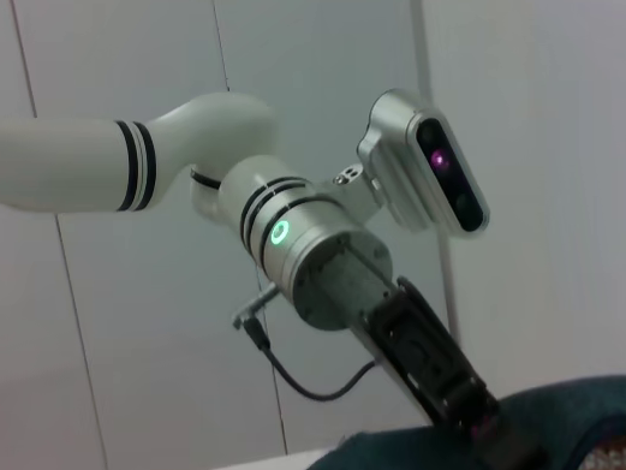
What's the as-the-crow-flies distance from point column 250, row 460 to point column 166, row 285? Answer in cm. 40cm
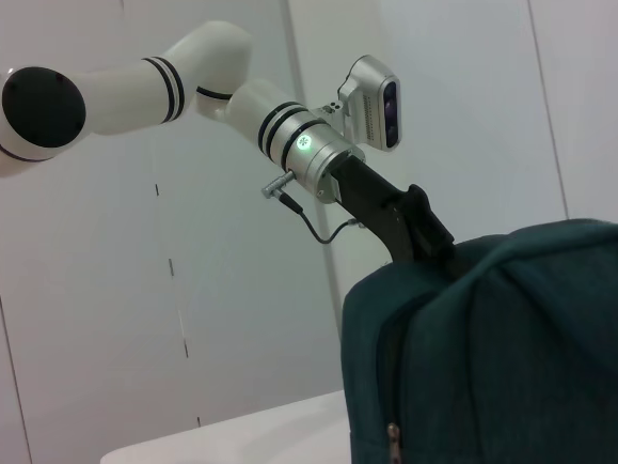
What's the as-the-crow-flies distance from point column 218, row 411 to point column 276, row 320? Answer in cm. 24cm
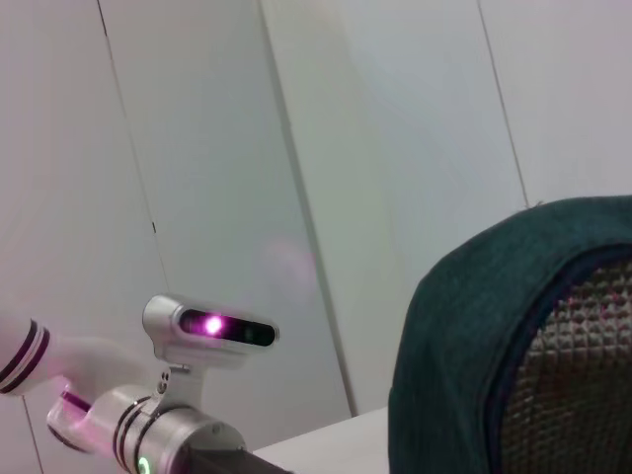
What's the as-the-crow-flies distance from point column 222, row 102 to point column 233, row 203? Answer in cm. 24cm
